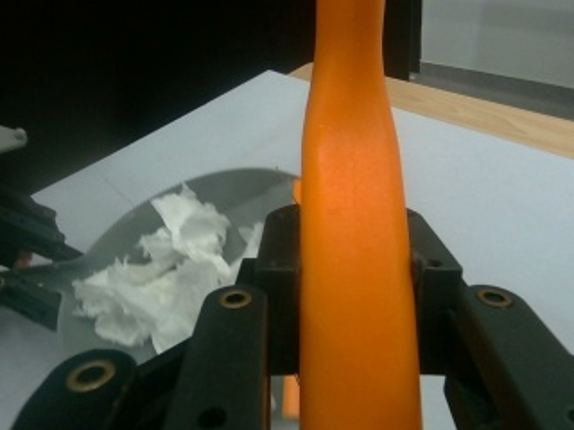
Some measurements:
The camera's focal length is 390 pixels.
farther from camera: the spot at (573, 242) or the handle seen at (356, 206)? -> I'd go with the spot at (573, 242).
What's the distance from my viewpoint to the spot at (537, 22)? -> Maybe 1359 mm.
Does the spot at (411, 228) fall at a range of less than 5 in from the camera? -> yep
